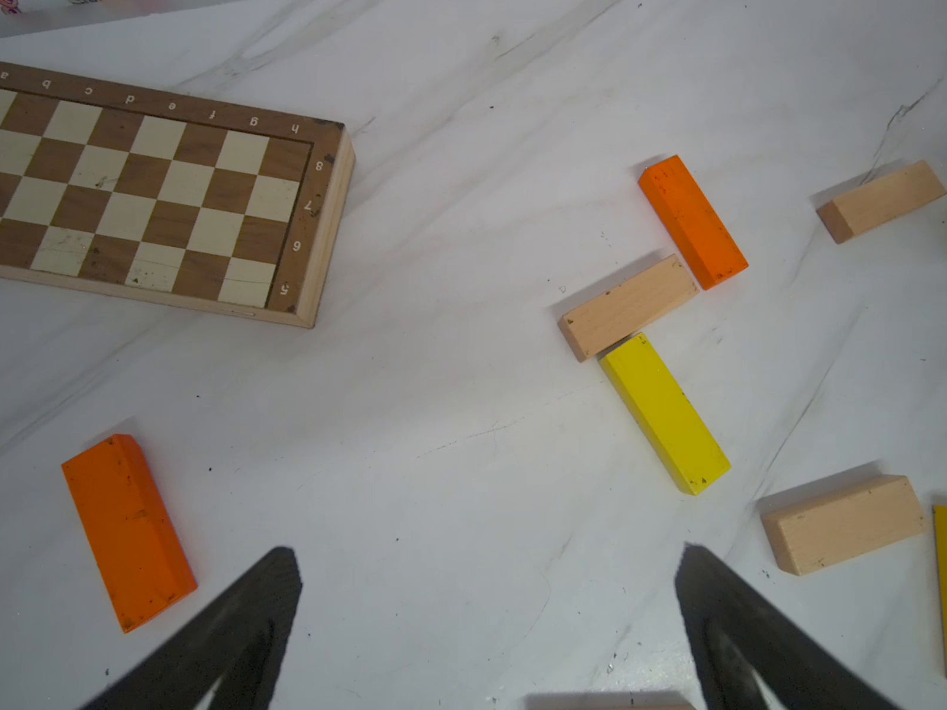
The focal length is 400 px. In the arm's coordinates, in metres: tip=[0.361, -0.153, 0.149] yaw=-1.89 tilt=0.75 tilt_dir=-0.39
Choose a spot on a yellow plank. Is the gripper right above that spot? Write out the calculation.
Yellow plank: at (694, 460)
Going straight down, the gripper lands at: (475, 510)
Offset right in the picture: about 0.126 m
Offset up in the picture: about 0.026 m
Picture right, in the arm's axes = (cos(yaw), sin(yaw)) = (cos(-1.89), sin(-1.89)) = (-0.314, -0.949)
Picture up, in the arm's axes = (-sin(yaw), cos(yaw)) = (0.949, -0.314)
Move = offset right * picture right + offset up * picture up = 0.126 * (-0.314, -0.949) + 0.026 * (0.949, -0.314) = (-0.015, -0.128) m
Goal = tip + move = (0.361, -0.153) + (-0.015, -0.128) = (0.346, -0.281) m
Distance to move = sqrt((-0.015)^2 + (-0.128)^2) = 0.129 m
Lined up (within 0.02 m)? 0.129 >= 0.02, so no
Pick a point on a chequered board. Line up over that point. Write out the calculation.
Chequered board: at (102, 193)
Going straight down, the gripper lands at: (475, 510)
Offset right in the picture: about -0.216 m
Offset up in the picture: about 0.165 m
Picture right, in the arm's axes = (cos(yaw), sin(yaw)) = (cos(-1.89), sin(-1.89)) = (-0.314, -0.949)
Picture up, in the arm's axes = (-sin(yaw), cos(yaw)) = (0.949, -0.314)
Move = offset right * picture right + offset up * picture up = -0.216 * (-0.314, -0.949) + 0.165 * (0.949, -0.314) = (0.224, 0.153) m
Goal = tip + move = (0.361, -0.153) + (0.224, 0.153) = (0.585, 0.000) m
Distance to move = sqrt(0.224^2 + 0.153^2) = 0.271 m
Lined up already (within 0.02 m)? 0.271 >= 0.02, so no
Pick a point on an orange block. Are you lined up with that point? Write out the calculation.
Orange block: at (146, 573)
Going straight down, the gripper lands at: (475, 510)
Offset right in the picture: about -0.164 m
Offset up in the picture: about -0.025 m
Picture right, in the arm's axes = (cos(yaw), sin(yaw)) = (cos(-1.89), sin(-1.89)) = (-0.314, -0.949)
Picture up, in the arm's axes = (-sin(yaw), cos(yaw)) = (0.949, -0.314)
Move = offset right * picture right + offset up * picture up = -0.164 * (-0.314, -0.949) + (-0.025) * (0.949, -0.314) = (0.028, 0.163) m
Goal = tip + move = (0.361, -0.153) + (0.028, 0.163) = (0.389, 0.010) m
Distance to move = sqrt(0.028^2 + 0.163^2) = 0.165 m
Lined up (within 0.02 m)? 0.165 >= 0.02, so no
